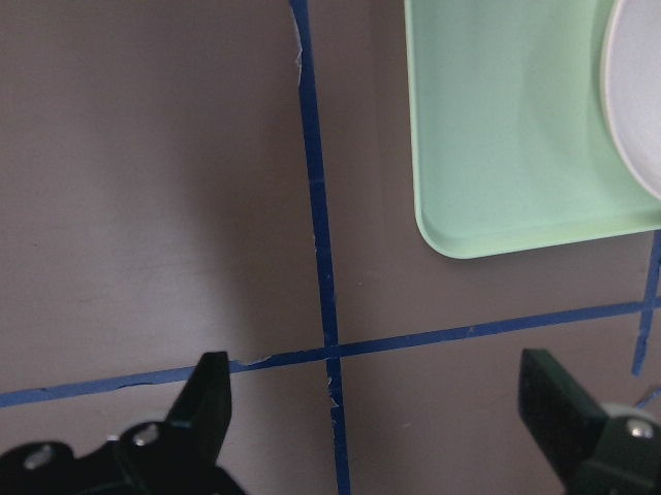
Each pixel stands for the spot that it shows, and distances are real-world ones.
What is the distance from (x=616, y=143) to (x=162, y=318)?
0.295 meters

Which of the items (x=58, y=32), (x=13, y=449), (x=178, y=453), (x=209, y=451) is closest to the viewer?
(x=178, y=453)

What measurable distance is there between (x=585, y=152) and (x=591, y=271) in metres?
0.088

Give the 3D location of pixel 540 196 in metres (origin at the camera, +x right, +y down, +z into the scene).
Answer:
(0.132, -0.032, 0.316)

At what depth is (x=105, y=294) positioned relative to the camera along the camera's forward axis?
29.6 cm

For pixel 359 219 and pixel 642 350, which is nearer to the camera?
pixel 359 219

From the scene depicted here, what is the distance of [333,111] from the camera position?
27.9cm

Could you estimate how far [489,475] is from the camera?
0.394 meters

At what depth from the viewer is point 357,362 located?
338 millimetres

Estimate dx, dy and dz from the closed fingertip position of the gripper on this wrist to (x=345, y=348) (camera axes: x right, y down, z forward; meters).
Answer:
(-0.007, 0.032, 0.173)

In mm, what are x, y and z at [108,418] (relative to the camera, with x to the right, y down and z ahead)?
(-155, 116, 324)

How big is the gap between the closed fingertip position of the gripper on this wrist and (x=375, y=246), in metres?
0.157

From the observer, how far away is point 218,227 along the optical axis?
11.48 inches

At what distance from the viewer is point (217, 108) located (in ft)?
0.883

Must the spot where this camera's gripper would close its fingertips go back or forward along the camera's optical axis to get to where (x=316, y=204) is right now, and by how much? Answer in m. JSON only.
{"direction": "forward", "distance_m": 0.137}

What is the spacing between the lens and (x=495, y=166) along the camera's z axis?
0.304 metres

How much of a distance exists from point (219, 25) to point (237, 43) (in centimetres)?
1.2

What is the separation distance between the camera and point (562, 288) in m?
0.343

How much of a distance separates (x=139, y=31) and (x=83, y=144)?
0.226ft

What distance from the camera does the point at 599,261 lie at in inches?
13.38

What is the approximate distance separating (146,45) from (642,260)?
352mm

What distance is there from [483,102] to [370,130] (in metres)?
0.071

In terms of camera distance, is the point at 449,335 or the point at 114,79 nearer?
the point at 114,79

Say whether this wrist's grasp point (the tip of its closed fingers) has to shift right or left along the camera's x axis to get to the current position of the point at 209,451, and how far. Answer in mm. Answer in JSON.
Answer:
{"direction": "left", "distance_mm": 44}

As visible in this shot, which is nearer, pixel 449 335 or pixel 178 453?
pixel 178 453

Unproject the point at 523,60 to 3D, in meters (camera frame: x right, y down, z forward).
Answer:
(0.109, -0.110, 0.285)

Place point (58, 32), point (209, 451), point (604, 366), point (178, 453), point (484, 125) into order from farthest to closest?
point (604, 366) → point (484, 125) → point (58, 32) → point (209, 451) → point (178, 453)
